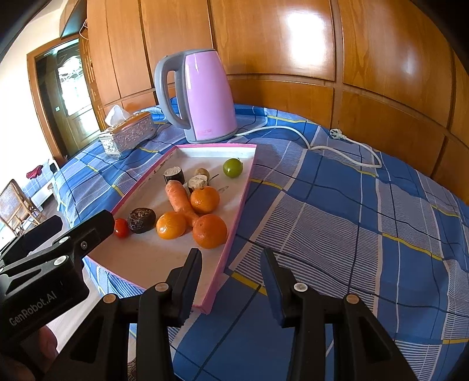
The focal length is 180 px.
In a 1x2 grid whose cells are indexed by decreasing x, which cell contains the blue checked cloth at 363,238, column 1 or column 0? column 0
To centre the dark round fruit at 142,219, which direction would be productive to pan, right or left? left
